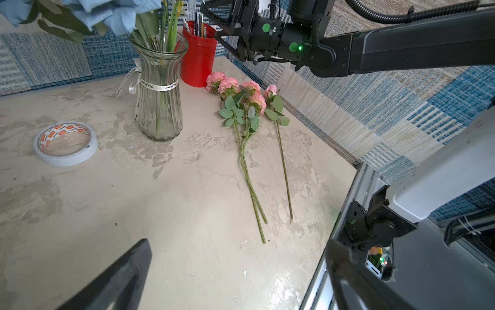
Question: The vase at (x=158, y=119), relative to the gripper: left side or right side?
[A] right [B] left
Answer: [B]

Question: Compute the distance along the gripper's forward axis from the finger tips to the vase at (x=158, y=119).
[A] 17.8 inches [B] 26.4 inches [C] 8.1 inches [D] 12.0 inches
Answer: [D]

